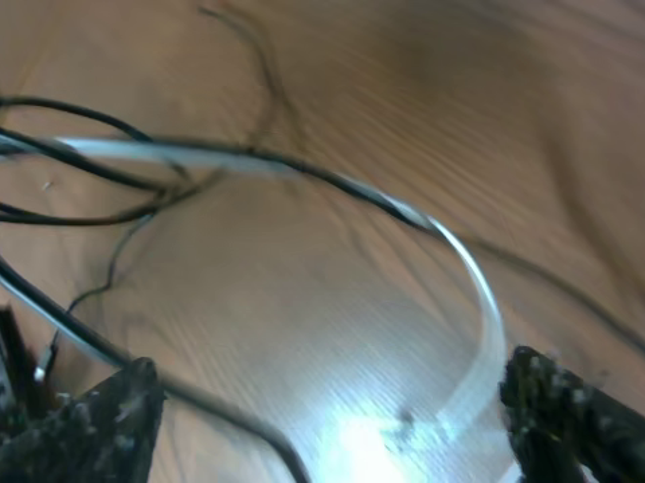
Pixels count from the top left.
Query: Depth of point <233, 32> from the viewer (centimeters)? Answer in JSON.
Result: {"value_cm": 47.3}
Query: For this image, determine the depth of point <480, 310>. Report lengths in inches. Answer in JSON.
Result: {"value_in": 10.8}
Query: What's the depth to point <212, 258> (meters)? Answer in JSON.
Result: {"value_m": 0.414}
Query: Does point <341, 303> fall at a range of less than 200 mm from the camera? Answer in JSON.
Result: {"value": false}
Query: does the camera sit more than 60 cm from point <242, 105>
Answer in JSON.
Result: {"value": false}
